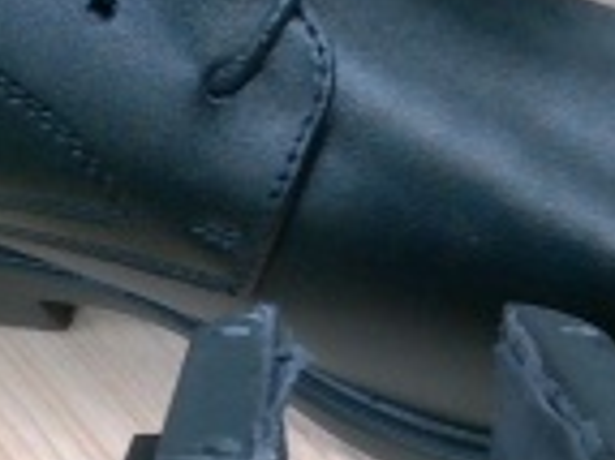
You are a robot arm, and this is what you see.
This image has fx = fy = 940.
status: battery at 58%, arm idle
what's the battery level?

58%

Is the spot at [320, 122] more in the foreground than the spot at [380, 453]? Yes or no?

yes

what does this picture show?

a close-up of a dark leather lace-up shoe on a light wood-look surface, with two gripper fingers at the bottom of the view.

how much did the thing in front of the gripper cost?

i can't tell its price from a photo.

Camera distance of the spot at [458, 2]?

15.7 cm

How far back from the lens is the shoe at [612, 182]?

13.1 cm

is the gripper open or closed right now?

it's open

